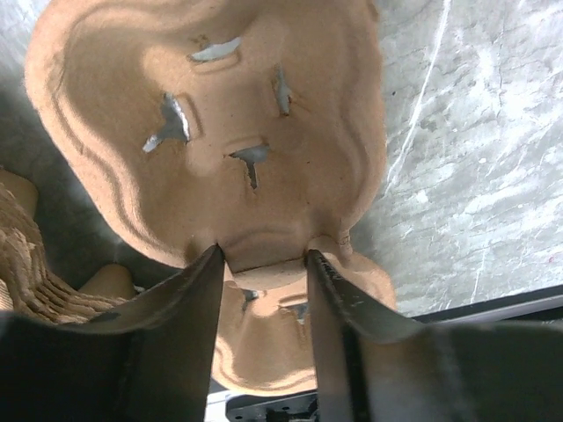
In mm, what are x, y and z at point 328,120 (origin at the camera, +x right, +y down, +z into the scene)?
(18, -34, 126)

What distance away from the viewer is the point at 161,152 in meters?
0.134

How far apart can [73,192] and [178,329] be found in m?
0.125

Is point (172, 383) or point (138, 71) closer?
point (172, 383)

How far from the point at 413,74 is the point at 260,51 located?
0.068 metres

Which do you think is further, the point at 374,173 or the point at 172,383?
the point at 374,173

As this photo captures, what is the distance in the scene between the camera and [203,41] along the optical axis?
12.0 cm

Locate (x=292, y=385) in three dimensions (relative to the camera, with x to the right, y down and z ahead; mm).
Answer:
(7, 96, 190)

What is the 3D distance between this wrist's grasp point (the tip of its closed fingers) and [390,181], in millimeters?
76

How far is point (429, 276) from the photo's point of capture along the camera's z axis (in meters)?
0.222

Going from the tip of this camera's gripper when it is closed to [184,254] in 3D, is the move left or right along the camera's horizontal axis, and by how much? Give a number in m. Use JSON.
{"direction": "left", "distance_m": 0.032}

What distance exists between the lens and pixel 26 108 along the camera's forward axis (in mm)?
142

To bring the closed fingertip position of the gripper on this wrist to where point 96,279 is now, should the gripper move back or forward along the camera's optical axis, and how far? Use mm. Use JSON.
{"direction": "forward", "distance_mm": 29}

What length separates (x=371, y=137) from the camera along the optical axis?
0.116 meters

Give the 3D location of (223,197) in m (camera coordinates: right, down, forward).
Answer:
(-0.023, -0.007, 0.143)

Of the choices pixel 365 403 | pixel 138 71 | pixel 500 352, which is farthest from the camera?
pixel 138 71

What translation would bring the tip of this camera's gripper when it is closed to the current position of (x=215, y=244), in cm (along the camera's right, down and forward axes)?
(-2.0, -0.5, -1.0)

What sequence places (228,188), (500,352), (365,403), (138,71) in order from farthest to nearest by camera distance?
1. (228,188)
2. (138,71)
3. (365,403)
4. (500,352)

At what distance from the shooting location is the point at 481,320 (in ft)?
0.837

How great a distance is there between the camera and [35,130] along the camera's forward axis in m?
0.147

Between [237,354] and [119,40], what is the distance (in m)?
0.151

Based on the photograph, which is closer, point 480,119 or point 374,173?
point 374,173

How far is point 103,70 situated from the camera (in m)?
0.107

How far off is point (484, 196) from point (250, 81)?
14.2cm

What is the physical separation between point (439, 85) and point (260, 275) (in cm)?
11.4

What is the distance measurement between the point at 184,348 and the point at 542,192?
0.205 meters

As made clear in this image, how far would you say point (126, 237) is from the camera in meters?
0.129
